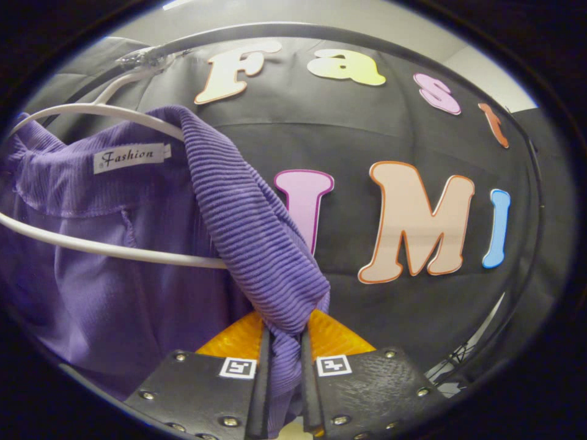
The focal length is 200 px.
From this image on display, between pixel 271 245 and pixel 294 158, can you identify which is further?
pixel 294 158

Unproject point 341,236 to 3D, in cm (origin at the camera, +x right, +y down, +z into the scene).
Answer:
(10.7, 4.0, 42.3)

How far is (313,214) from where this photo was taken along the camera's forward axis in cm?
43.0

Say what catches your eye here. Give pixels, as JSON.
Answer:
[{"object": "white hanger", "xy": [98, 247]}]

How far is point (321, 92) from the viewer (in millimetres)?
426

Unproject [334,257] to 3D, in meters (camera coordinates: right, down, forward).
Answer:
(0.092, 0.096, 0.424)

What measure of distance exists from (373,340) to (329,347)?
1.637 ft

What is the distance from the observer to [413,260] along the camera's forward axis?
0.402m

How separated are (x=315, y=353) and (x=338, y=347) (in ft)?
0.041

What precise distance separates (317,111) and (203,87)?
40.8 cm

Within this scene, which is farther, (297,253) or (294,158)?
(294,158)

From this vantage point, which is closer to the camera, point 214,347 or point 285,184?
point 214,347

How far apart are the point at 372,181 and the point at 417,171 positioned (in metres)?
0.123

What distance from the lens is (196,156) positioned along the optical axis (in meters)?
0.088

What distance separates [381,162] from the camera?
1.276 feet

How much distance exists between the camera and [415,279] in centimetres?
40.7

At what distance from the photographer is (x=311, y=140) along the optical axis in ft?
1.407

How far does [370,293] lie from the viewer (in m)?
0.414
